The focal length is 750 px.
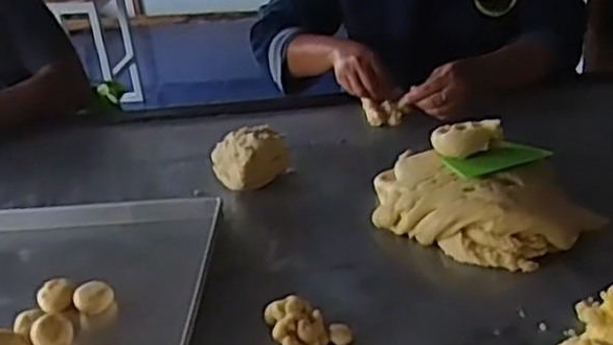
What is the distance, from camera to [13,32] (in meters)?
1.322

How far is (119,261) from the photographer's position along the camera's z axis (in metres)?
0.908

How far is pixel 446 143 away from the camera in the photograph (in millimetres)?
930

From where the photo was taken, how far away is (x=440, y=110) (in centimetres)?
110.9

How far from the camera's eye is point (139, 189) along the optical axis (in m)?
1.098

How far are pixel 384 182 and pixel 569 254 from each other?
0.252 meters

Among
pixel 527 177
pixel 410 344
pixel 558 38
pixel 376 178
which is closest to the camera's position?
pixel 410 344

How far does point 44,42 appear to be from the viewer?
1350 mm

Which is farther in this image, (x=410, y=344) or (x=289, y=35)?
(x=289, y=35)

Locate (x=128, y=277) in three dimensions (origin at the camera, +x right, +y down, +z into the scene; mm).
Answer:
(-204, 121, 885)

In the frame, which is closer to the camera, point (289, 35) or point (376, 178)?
point (376, 178)

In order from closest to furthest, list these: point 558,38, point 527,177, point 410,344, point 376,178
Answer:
point 410,344, point 527,177, point 376,178, point 558,38

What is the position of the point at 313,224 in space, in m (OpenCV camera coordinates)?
(0.009, 0.065, 0.941)

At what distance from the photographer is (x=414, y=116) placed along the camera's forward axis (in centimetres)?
116.0

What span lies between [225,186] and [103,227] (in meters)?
0.167

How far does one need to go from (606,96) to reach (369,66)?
408 millimetres

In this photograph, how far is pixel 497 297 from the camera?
78.2cm

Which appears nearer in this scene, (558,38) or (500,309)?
(500,309)

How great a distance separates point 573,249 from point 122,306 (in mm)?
506

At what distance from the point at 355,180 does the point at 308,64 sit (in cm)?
34.3

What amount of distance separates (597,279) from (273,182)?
1.486 ft

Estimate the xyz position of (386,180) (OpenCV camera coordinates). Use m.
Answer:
(0.103, 0.010, 0.964)

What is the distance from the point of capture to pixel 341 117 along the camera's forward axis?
1.216 metres
